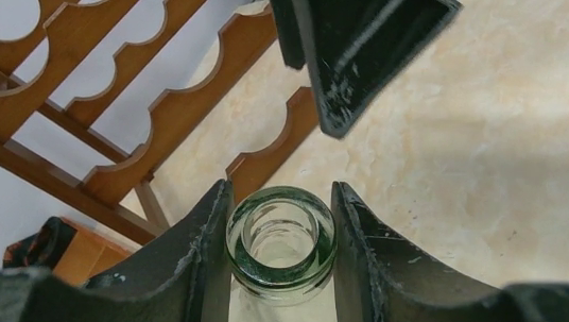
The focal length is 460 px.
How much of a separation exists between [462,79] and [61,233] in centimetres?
52.6

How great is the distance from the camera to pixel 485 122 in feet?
1.238

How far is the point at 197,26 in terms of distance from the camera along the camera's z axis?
0.813 m

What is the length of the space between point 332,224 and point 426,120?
317 millimetres

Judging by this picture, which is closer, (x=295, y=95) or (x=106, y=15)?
(x=106, y=15)

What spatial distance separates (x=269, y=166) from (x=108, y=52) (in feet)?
1.253

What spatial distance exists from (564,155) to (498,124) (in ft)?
0.190

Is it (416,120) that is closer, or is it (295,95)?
(416,120)

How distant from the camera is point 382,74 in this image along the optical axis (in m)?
0.196

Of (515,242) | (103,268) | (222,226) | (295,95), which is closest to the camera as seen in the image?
(222,226)

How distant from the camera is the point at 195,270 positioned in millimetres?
83

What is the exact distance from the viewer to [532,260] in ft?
0.989

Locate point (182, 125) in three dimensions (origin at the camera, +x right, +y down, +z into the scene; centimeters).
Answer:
(-9.6, -3.3, 42.8)

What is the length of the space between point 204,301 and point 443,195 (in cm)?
31.4

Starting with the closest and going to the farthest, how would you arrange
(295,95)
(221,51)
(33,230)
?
(221,51) < (295,95) < (33,230)

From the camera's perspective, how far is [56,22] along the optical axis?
345 millimetres

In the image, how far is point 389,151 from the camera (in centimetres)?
42.4

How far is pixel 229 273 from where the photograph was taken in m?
0.122

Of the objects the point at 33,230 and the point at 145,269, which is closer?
the point at 145,269

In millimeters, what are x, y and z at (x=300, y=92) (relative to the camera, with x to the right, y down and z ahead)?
(17, -72, 484)

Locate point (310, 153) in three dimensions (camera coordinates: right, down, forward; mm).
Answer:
(27, -8, 487)

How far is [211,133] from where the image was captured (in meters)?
0.633

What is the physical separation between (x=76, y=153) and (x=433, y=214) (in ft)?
1.773
